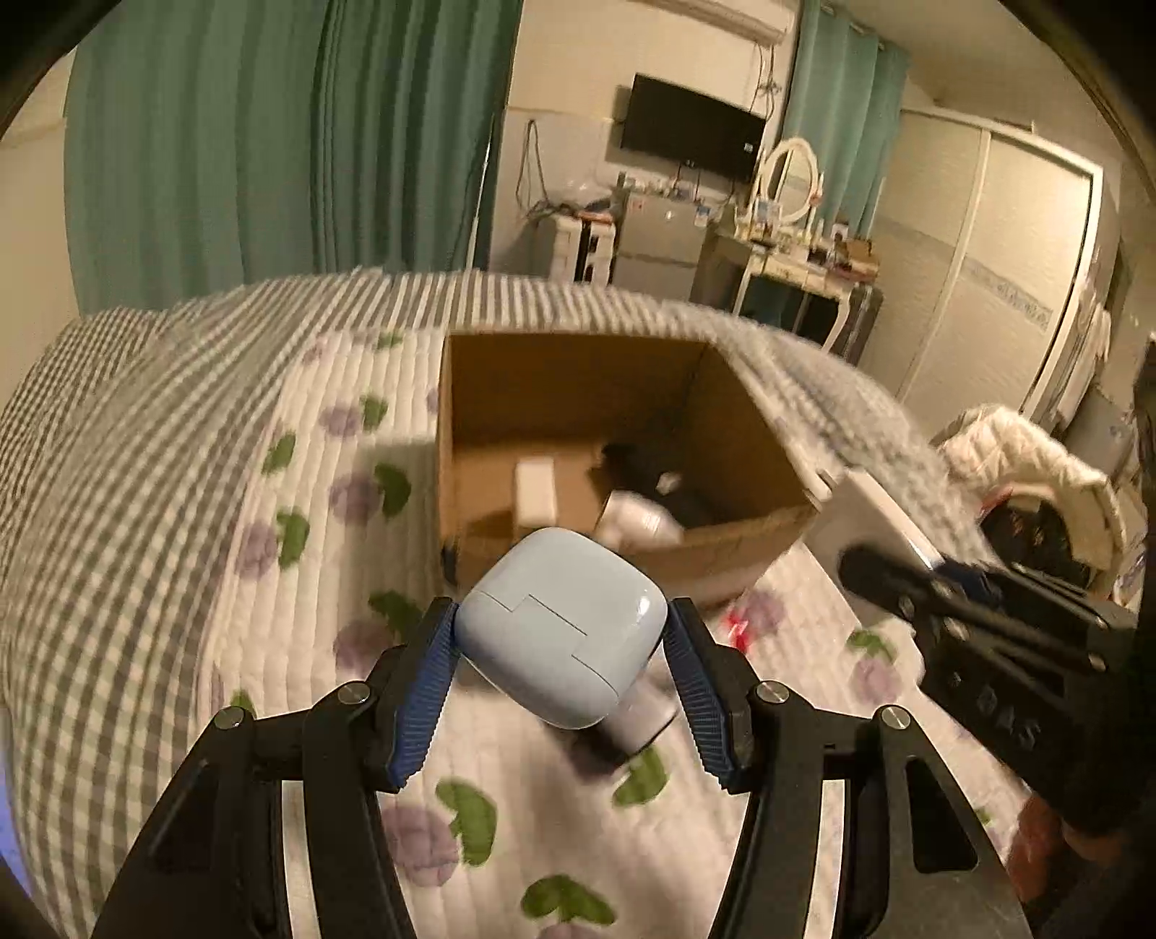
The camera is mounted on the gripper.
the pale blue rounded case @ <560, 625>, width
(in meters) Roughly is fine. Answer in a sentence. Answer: The estimated width of the pale blue rounded case @ <560, 625> is 0.05 m.
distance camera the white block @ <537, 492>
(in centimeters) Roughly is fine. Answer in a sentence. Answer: Relative to the camera, the white block @ <537, 492> sits at a depth of 29 cm.
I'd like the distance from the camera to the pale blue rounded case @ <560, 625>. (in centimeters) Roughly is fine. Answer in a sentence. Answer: From where the picture was taken, the pale blue rounded case @ <560, 625> is about 10 cm away.
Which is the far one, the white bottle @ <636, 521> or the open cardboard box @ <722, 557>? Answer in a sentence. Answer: Of the two, the white bottle @ <636, 521> and the open cardboard box @ <722, 557>, the farther is the white bottle.
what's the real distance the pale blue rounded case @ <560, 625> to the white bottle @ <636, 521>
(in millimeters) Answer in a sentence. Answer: As the crow flies, the pale blue rounded case @ <560, 625> to the white bottle @ <636, 521> is 196 mm.
